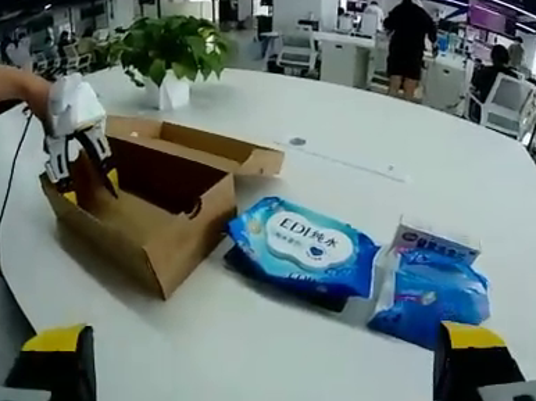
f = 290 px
1. Which of the small blue soft pack seen at 307,251 and the potted plant is the camera farther from? Answer in a sentence.
In this photo, of the small blue soft pack seen at 307,251 and the potted plant, the more distant one is the potted plant.
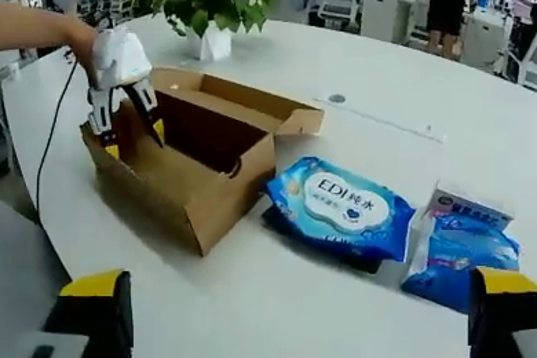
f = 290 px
2. Which of the potted plant and the small blue soft pack seen at 333,208 is the camera farther from? Answer in a sentence.
In this photo, of the potted plant and the small blue soft pack seen at 333,208, the more distant one is the potted plant.
